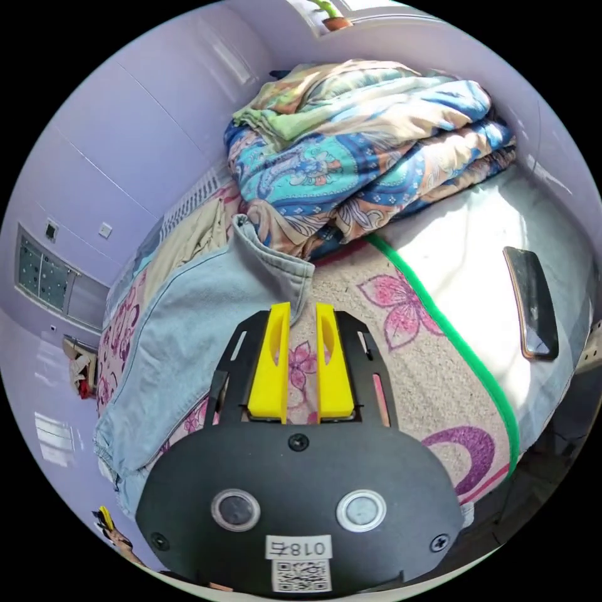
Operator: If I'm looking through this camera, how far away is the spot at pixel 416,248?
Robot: That's 20.6 centimetres.
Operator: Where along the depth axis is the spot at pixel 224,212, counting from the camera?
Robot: 42.0 centimetres or so.
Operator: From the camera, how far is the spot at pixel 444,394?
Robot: 13.7 centimetres from the camera.
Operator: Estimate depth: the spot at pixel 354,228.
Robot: I'd estimate 19.8 centimetres.
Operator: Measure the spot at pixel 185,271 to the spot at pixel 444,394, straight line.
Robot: 42.7 centimetres or so.
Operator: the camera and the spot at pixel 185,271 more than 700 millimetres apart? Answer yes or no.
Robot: No.
